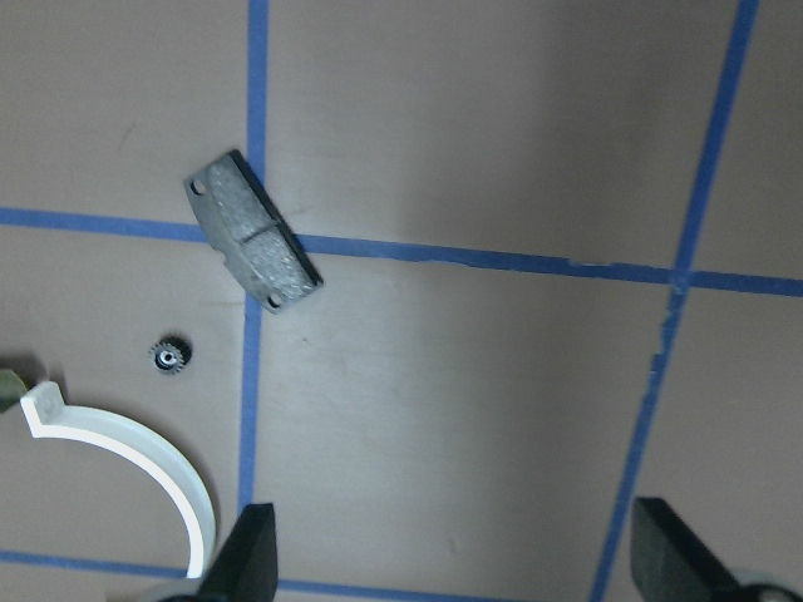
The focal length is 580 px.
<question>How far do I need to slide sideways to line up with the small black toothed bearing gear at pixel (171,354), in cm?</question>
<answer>Left 15.1 cm.</answer>
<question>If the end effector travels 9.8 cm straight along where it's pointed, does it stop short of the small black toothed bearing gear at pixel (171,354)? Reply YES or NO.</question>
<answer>YES.</answer>
